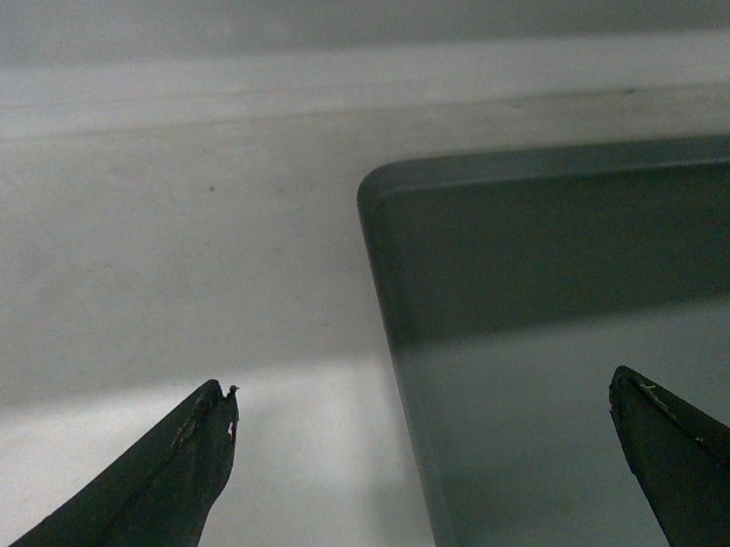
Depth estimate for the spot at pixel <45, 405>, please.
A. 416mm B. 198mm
B.
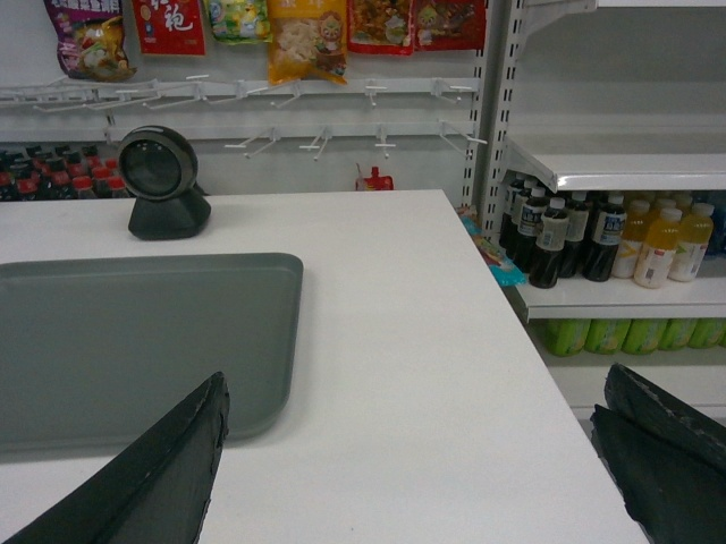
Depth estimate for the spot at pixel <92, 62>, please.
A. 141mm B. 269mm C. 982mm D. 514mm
C.
